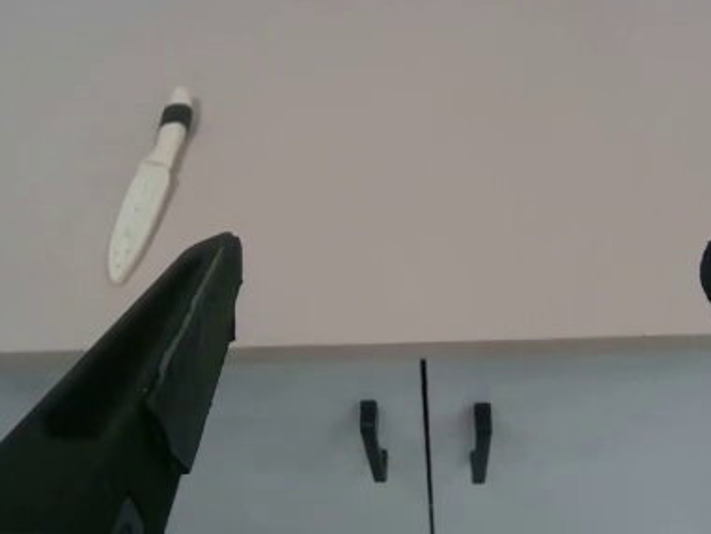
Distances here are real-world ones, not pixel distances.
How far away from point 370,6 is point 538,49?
7.24 inches

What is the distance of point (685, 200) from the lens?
398mm

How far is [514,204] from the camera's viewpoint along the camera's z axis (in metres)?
0.417

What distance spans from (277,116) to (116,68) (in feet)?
0.563

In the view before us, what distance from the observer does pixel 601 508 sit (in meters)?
0.570

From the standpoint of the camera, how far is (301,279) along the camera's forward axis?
0.391m

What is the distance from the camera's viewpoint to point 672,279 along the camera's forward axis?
1.161 ft

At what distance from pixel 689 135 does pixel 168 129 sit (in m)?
0.401

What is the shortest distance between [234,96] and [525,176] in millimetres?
257

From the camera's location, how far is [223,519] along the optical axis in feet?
2.099

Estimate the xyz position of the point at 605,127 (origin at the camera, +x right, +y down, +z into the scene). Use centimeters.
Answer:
(19.8, -11.0, 46.3)

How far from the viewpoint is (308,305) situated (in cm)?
37.7

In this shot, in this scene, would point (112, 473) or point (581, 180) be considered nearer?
point (112, 473)

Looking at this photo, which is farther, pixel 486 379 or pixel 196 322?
pixel 486 379

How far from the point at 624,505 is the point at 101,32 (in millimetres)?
680

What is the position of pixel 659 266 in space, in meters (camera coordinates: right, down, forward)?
(0.190, -0.001, 0.362)

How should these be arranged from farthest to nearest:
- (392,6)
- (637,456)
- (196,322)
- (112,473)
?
(392,6) > (637,456) > (196,322) > (112,473)

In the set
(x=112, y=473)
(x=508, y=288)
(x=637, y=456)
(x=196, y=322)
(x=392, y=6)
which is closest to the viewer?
(x=112, y=473)

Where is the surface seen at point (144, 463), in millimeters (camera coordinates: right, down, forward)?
(-28, 27, 87)

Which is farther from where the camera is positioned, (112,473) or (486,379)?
(486,379)

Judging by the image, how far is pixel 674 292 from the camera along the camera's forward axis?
347 millimetres

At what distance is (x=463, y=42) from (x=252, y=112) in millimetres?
212

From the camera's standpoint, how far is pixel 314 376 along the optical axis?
1.338 feet
